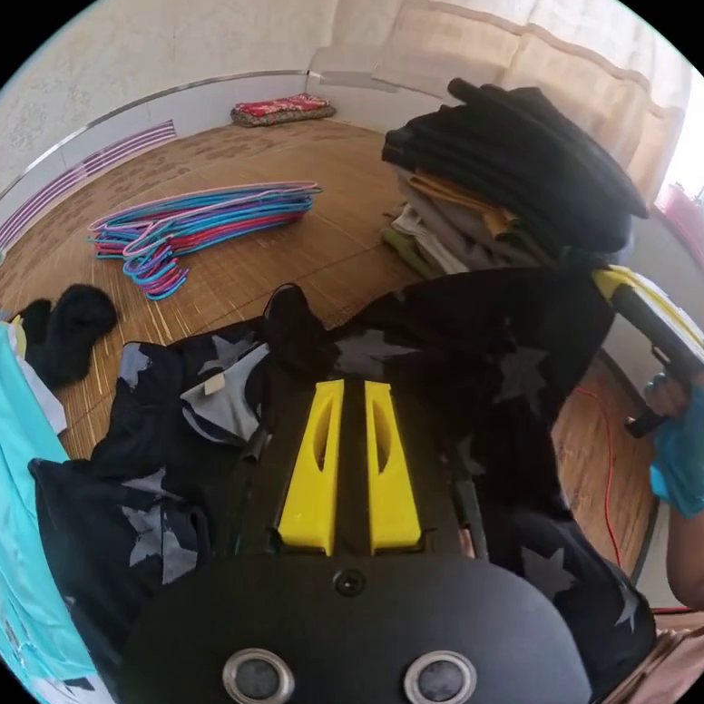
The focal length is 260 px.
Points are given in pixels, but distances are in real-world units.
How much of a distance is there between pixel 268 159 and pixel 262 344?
85.2cm

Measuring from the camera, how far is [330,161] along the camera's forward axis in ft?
2.498

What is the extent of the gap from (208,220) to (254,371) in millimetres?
290

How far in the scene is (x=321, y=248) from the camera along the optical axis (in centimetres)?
44.4

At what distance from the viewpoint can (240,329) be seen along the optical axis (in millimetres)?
307

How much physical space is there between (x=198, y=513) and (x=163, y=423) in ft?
0.353

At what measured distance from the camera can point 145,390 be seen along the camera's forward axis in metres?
0.241

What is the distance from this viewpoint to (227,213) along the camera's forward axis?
367 millimetres

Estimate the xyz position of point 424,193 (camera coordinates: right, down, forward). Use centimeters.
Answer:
(10.9, -24.9, 35.2)

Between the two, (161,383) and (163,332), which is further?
(163,332)

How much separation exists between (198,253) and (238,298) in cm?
16.9

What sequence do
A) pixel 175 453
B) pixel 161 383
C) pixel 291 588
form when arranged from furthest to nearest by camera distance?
pixel 161 383 → pixel 175 453 → pixel 291 588

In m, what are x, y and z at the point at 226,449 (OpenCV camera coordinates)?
(-0.120, 0.089, 0.214)

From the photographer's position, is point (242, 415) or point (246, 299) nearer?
point (242, 415)

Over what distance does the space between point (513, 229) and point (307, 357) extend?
287 mm

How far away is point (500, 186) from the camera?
23.4 cm

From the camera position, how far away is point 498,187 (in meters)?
0.237

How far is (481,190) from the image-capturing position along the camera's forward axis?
0.258 metres

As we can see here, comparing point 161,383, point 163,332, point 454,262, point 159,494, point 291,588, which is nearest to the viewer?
point 291,588

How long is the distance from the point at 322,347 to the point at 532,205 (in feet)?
0.937

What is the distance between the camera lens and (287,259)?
16.41 inches

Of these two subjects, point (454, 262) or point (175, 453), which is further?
point (454, 262)

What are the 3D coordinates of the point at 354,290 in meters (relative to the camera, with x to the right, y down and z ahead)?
(0.003, -0.094, 0.387)
